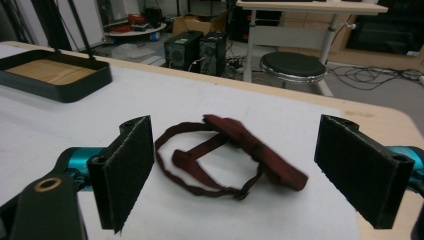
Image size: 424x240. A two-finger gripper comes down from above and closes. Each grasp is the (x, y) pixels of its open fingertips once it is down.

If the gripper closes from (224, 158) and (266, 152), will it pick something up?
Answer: Yes

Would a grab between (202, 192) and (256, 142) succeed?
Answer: Yes

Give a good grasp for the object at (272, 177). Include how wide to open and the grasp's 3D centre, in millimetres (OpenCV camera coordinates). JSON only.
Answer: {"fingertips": [[214, 161], [256, 127]], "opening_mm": 78, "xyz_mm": [29, 26, 244]}

